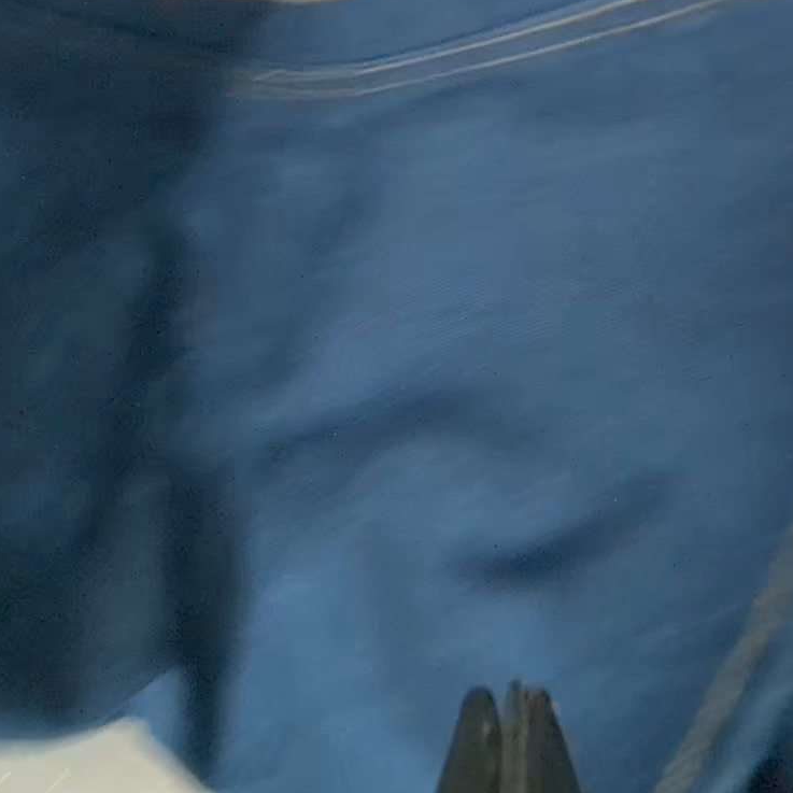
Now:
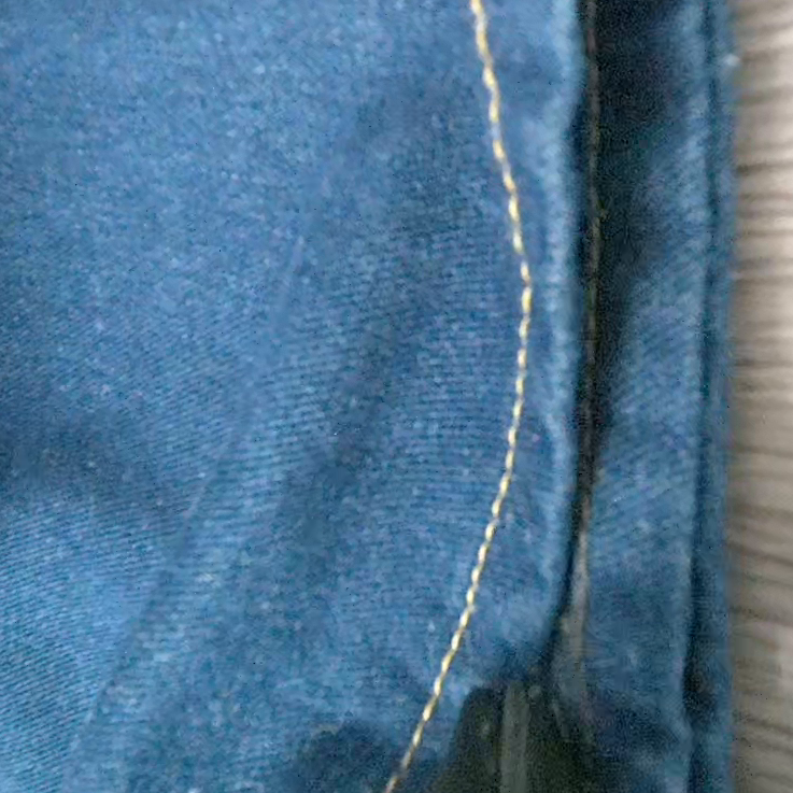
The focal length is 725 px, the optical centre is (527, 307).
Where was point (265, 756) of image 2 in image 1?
[644, 595]
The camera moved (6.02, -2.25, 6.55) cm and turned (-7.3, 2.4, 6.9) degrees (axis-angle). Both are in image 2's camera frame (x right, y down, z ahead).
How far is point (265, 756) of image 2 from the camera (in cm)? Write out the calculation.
Match in image 1: (644, 595)
Lens distortion: small, but non-square pixels can throw off triangulation
Depth by eye ~ 9.9 cm
